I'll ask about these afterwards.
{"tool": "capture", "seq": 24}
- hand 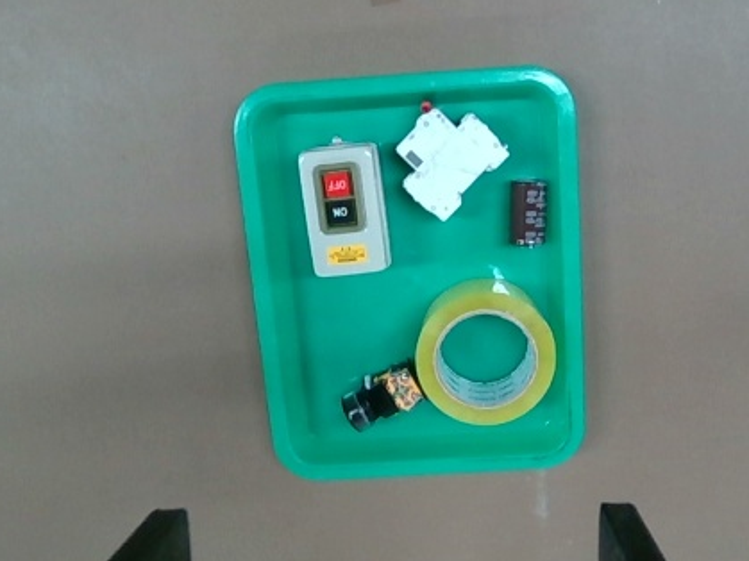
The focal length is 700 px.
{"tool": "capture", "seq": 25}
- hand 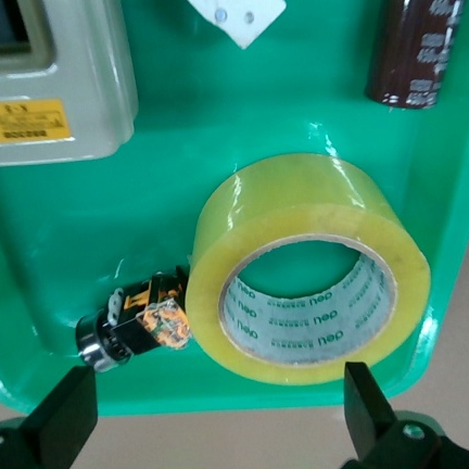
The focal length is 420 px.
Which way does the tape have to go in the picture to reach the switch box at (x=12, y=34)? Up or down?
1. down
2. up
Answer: 2
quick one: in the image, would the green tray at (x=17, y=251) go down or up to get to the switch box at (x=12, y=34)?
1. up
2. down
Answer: 1
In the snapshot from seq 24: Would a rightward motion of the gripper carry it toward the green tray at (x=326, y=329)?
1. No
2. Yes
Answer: 1
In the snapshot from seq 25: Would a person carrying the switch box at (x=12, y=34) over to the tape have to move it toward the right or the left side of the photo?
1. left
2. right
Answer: 2
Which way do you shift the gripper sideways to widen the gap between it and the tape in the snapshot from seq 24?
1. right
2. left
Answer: 2
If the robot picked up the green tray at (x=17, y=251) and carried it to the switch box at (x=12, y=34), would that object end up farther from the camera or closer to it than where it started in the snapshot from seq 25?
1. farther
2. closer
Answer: 2
